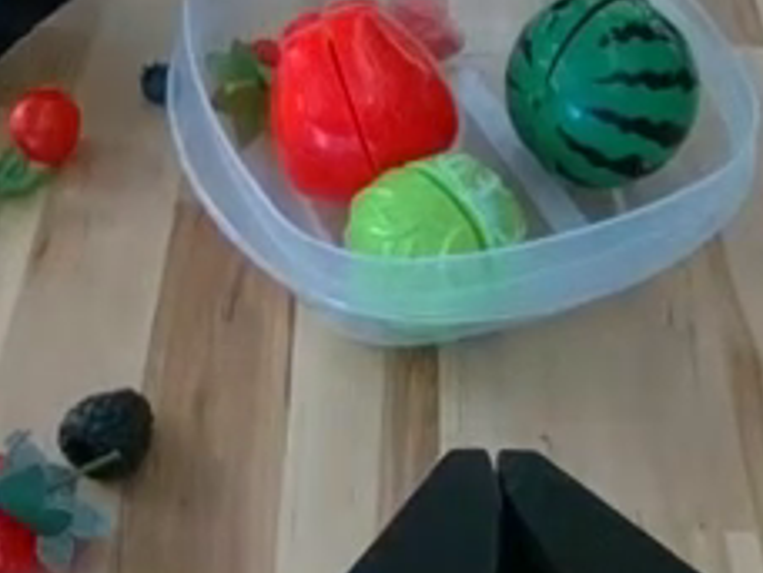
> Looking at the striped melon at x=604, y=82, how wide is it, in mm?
61 mm
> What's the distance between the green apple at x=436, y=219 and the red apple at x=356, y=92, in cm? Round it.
6 cm
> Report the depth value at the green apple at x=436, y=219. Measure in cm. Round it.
30 cm
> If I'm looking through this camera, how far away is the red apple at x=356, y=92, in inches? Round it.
13 in
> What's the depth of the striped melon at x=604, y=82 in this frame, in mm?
319 mm
